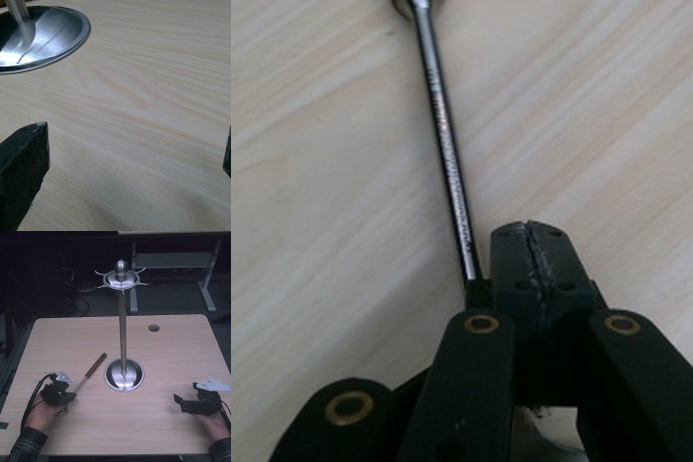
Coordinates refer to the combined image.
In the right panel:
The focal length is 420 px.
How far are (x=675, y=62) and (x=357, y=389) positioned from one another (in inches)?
5.41

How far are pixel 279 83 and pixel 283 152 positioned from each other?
2.5 centimetres

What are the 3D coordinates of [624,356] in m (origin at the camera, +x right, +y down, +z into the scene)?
(0.025, 0.019, 0.061)

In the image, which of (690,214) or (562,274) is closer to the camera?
(562,274)

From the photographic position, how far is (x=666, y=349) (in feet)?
0.206

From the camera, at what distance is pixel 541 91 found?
0.439ft

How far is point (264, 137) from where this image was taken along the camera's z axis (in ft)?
0.439

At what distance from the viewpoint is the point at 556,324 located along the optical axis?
77 millimetres

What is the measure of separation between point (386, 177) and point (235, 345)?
0.063 m

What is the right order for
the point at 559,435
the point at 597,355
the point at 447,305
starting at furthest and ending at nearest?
the point at 447,305, the point at 559,435, the point at 597,355

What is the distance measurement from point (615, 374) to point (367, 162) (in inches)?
3.82

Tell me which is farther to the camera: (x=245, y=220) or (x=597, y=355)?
(x=245, y=220)

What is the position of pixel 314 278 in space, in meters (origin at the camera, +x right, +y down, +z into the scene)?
(-0.042, 0.014, 0.122)

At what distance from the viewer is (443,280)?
0.395 feet

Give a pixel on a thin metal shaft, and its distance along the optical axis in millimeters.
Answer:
(447,145), 127 millimeters

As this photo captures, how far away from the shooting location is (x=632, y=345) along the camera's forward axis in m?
0.064

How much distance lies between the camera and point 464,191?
125mm

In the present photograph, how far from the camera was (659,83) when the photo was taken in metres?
0.132
